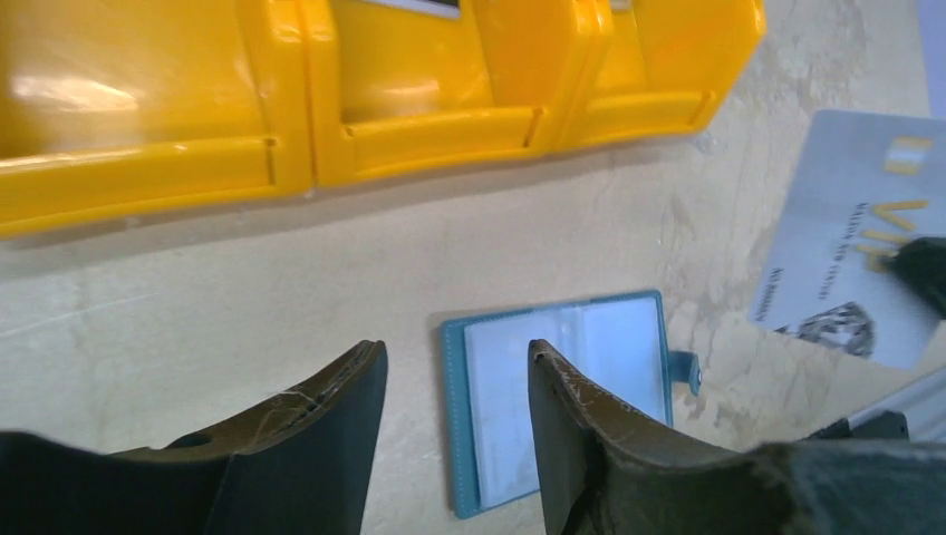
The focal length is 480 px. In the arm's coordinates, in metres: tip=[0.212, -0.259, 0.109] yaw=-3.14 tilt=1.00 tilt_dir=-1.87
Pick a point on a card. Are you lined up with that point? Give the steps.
Card: pixel (865, 203)
Going straight down, the gripper lands at: (378, 339)
Gap right in the picture ≈ 0.123 m
Gap up in the picture ≈ 0.049 m
Picture right, in the arm's axes = (cos(yaw), sin(yaw)) = (cos(-3.14), sin(-3.14)) = (-1.000, -0.002)
Picture up, in the arm's axes = (-sin(yaw), cos(yaw)) = (0.002, -1.000)
Move = gap right × picture right + gap up × picture up = 0.123 × (-1.000, -0.002) + 0.049 × (0.002, -1.000) = (-0.123, -0.049) m
Goal = tip + move = (0.212, -0.259) + (-0.123, -0.049) = (0.089, -0.308) m
Length of the move = √((-0.123)² + (-0.049)²) = 0.132 m
Lined up (within 0.02 m)? 0.132 ≥ 0.02, so no
